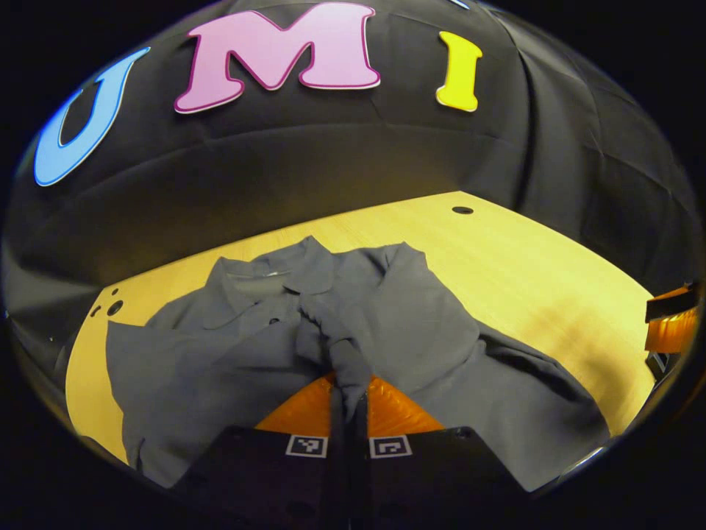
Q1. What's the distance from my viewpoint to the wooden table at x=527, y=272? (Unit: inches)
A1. 12.3 inches

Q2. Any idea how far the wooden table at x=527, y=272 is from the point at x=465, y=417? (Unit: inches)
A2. 11.5 inches

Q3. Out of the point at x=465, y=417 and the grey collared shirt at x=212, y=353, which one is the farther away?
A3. the grey collared shirt at x=212, y=353

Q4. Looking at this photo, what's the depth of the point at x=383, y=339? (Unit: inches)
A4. 8.9 inches

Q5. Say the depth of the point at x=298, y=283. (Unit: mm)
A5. 334 millimetres

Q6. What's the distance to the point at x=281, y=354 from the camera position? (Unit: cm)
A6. 21.3 centimetres

